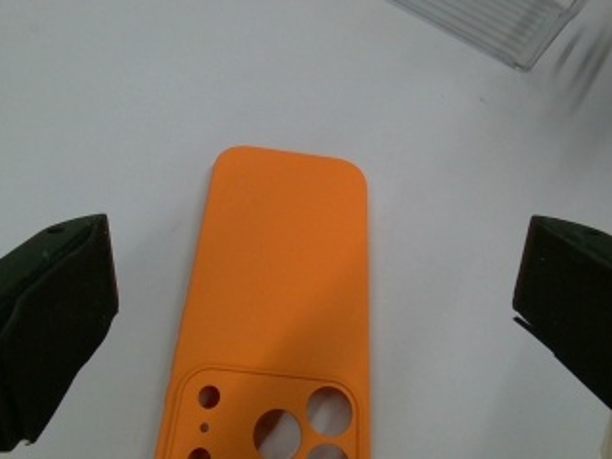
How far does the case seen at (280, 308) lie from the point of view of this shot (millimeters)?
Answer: 167mm
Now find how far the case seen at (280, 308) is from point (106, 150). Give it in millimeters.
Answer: 121mm
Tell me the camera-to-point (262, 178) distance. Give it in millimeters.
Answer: 196mm
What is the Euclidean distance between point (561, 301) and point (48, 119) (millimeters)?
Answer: 232mm
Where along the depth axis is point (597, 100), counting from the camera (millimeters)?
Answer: 281mm
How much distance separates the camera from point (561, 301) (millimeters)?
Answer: 81mm
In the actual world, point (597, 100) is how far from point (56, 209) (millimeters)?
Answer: 331mm
